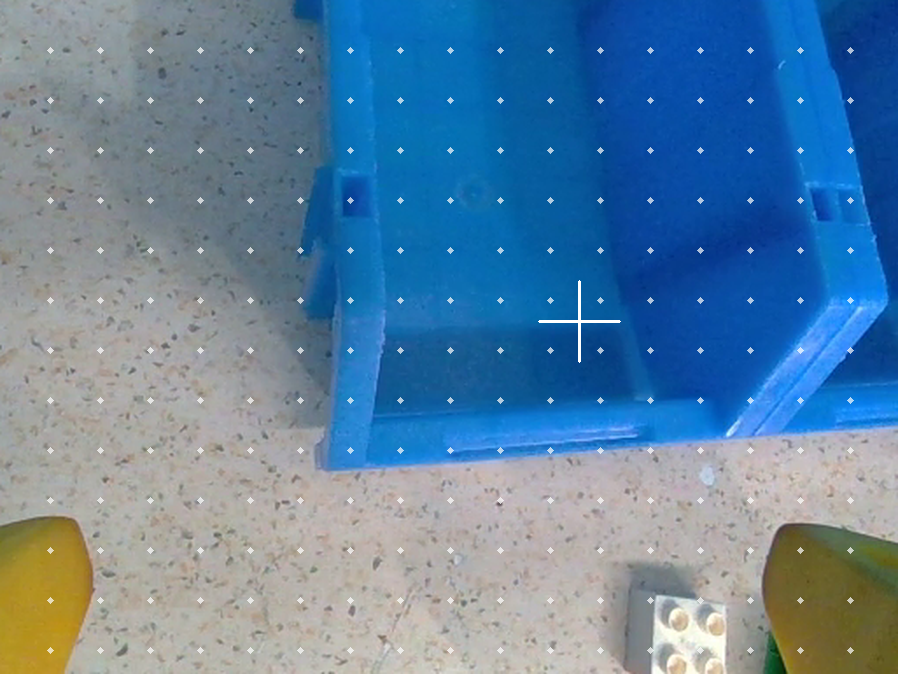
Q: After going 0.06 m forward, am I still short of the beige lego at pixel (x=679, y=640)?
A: Yes
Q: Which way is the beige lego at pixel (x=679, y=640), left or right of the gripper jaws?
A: right
